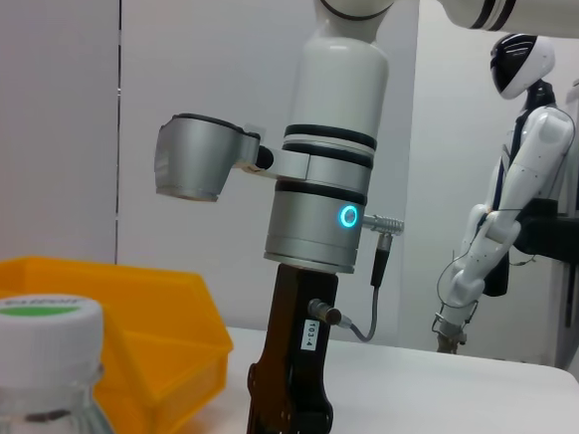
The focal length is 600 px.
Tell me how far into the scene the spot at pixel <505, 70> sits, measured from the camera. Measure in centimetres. Approximately 185.8 centimetres.
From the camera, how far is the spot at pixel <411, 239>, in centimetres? Approximately 251.2 centimetres.
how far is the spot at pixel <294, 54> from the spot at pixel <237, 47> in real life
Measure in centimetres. Approximately 7.6 centimetres.
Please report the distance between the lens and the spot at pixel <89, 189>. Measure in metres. Approximately 0.763 metres.
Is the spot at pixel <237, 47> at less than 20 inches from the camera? No.
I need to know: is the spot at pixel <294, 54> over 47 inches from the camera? No.
